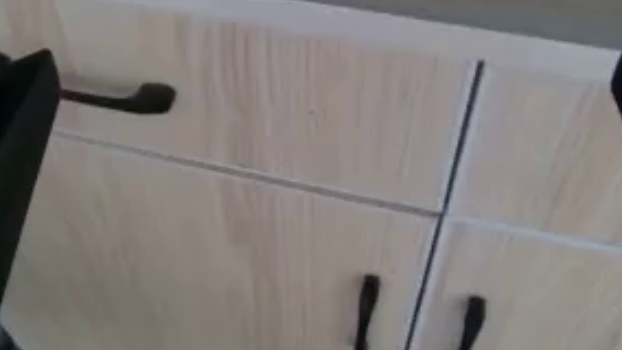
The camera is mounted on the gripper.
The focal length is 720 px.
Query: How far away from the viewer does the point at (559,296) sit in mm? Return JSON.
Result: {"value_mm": 507}
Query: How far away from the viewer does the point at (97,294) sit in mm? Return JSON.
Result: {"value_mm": 701}
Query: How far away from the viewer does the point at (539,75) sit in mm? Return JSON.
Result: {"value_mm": 339}
